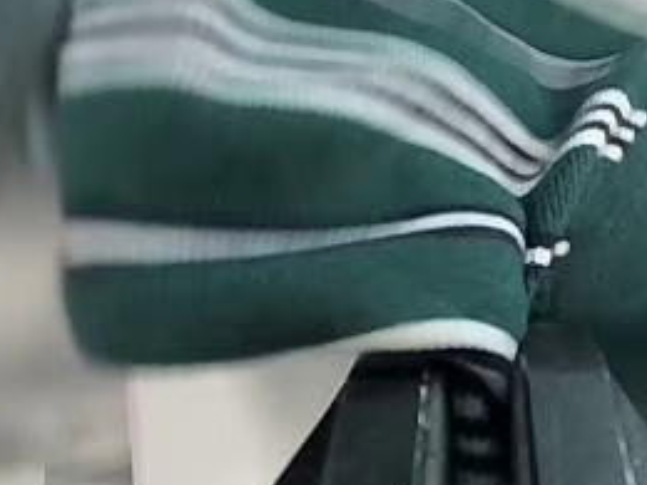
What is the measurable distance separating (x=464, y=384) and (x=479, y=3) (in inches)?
2.55

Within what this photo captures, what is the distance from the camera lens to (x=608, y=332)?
0.313ft

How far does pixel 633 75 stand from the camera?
0.109m

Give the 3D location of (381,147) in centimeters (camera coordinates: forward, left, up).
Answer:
(8.9, -0.7, 1.1)

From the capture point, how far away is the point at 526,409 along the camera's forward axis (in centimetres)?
6.5

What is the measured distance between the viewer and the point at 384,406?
0.223ft

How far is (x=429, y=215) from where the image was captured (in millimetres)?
83

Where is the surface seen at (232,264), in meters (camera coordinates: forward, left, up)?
(0.083, 0.009, -0.002)

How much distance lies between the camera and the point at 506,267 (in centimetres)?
7.9

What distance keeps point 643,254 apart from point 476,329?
3.9 cm

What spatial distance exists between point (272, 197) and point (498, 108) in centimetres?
3.6

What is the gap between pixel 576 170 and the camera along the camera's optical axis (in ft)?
0.326

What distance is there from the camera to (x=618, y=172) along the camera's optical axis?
3.94 inches

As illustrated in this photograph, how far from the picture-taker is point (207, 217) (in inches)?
3.40

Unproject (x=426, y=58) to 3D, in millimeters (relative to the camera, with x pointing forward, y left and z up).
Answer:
(102, -14, 24)
